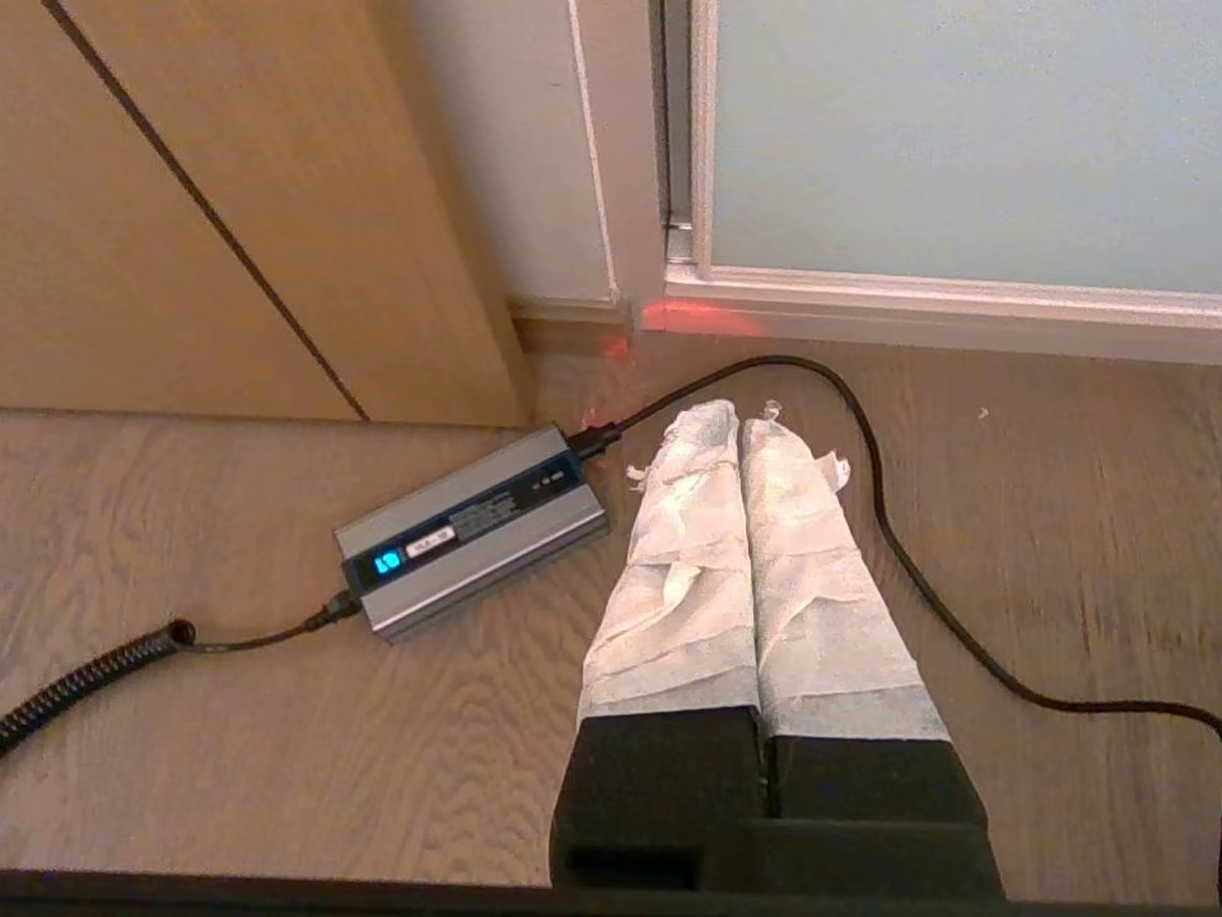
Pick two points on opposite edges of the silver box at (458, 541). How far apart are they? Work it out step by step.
True size ≈ 11.0 cm
Endpoints: (430, 484), (481, 588)
Apparent size = sqrt((481 - 430)^2 + (588 - 484)^2) = 116 px
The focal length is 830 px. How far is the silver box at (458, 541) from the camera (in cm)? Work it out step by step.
Depth = focal length * true size / apparent size = 830 * 11.0 / 116 = 78.7 cm
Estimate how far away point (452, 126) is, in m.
0.63
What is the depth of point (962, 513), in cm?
78.4
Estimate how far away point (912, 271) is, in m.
0.79
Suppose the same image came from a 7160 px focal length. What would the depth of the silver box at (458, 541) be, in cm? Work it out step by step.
Depth = focal length * true size / apparent size = 7160 * 11.0 / 116 = 679.0 cm
